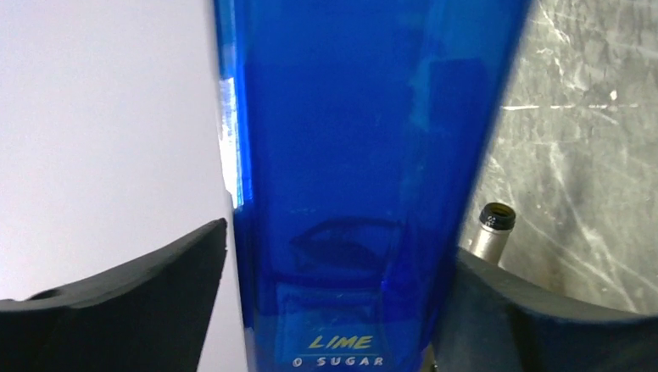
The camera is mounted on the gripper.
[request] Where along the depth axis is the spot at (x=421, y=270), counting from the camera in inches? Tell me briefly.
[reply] Its depth is about 4.2 inches.
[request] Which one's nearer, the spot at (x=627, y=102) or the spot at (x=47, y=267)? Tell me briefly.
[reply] It's the spot at (x=627, y=102).
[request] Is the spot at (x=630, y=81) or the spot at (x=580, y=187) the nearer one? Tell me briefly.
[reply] The spot at (x=630, y=81) is nearer the lens.
